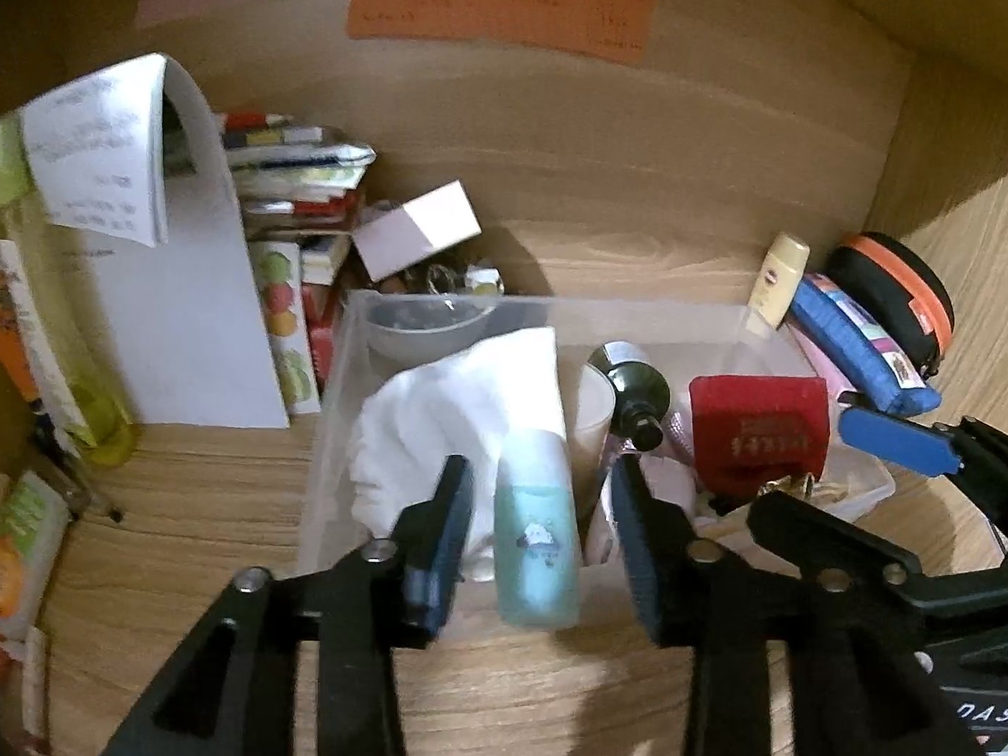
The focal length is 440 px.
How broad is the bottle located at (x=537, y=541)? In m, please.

0.024 m.

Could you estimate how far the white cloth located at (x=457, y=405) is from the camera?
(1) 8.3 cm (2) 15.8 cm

(2)

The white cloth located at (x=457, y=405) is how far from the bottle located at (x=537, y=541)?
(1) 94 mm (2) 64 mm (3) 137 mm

(2)

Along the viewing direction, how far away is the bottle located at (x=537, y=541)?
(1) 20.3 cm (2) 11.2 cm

(2)

